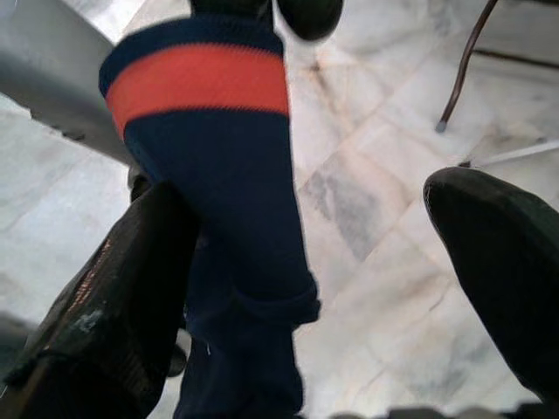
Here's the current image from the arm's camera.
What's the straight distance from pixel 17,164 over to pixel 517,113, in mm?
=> Just about 1355 mm.
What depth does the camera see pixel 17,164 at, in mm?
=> About 882 mm.
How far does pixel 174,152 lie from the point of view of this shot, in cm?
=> It's roughly 8.4 cm from the lens.
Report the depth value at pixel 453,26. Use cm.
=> Looks like 110.0 cm.
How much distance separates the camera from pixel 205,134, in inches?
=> Close to 3.3 in.
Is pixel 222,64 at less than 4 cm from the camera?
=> no
